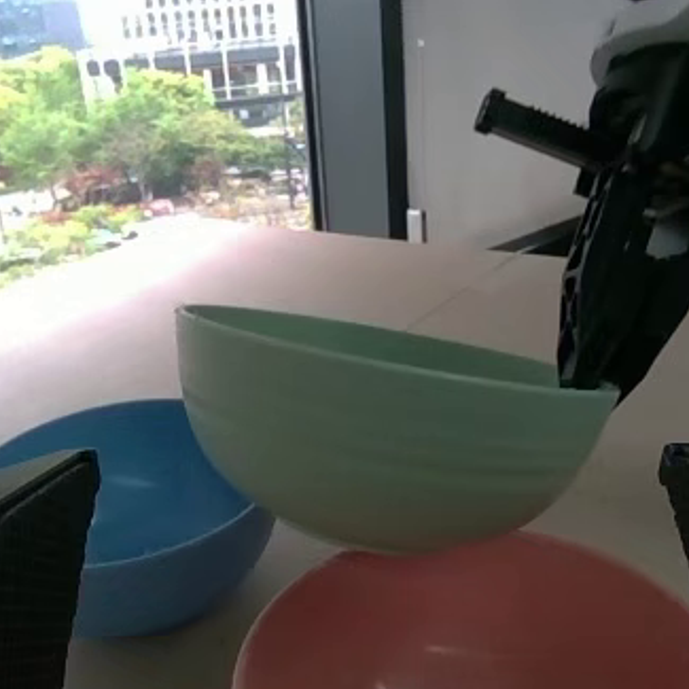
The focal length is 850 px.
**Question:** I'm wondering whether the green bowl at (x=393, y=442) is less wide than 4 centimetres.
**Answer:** no

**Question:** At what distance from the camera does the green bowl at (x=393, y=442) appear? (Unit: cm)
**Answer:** around 21.3 centimetres

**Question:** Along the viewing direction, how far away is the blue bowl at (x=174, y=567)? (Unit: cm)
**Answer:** around 29.0 centimetres

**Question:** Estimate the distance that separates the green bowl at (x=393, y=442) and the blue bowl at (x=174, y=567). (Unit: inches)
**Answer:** around 4.4 inches

